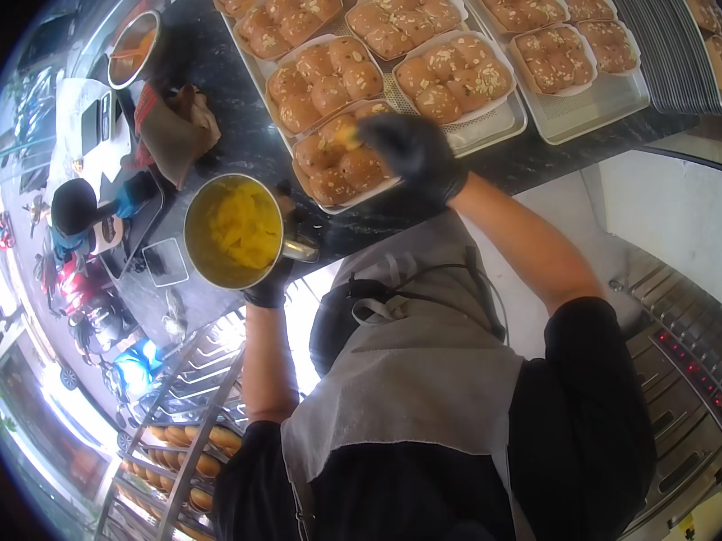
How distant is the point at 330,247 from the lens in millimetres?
531

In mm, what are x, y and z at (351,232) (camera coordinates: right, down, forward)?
(-18, -70, 516)

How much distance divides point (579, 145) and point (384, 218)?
0.433 m

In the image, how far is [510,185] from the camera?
44.4 cm

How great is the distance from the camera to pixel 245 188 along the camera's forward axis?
1.063 ft

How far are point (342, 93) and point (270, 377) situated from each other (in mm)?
454

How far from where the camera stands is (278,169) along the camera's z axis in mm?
473

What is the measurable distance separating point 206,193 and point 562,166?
1.969 feet

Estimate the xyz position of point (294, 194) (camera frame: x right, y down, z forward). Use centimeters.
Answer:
(-12.4, -13.8, 48.5)

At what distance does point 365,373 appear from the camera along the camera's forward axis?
0.799 ft

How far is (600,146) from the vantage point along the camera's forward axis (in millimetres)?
370

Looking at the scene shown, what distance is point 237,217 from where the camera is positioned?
1.087ft

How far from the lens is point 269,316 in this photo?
398mm

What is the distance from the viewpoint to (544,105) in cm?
36.6

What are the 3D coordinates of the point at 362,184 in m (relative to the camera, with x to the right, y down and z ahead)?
(0.001, -0.134, 0.418)

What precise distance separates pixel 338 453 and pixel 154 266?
0.671 m
